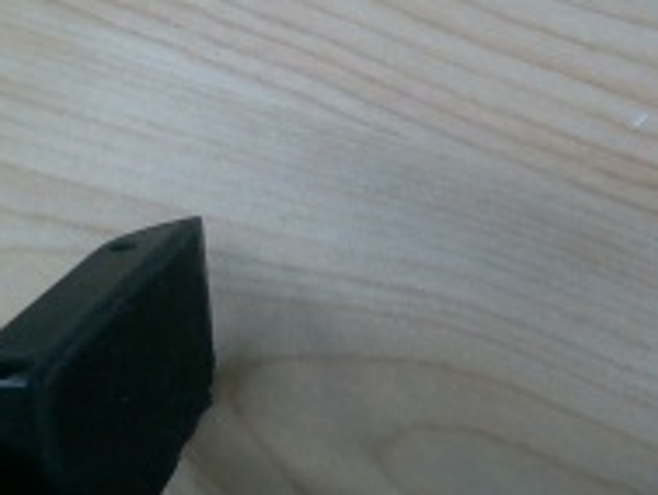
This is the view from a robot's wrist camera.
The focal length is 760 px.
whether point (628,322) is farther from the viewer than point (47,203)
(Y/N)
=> N
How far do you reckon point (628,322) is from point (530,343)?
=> ~0.6 in
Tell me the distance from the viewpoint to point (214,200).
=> ~4.8 in
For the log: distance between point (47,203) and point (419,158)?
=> ~2.3 in
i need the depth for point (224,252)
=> ~4.7 in
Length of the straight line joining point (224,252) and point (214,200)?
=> ~0.4 in
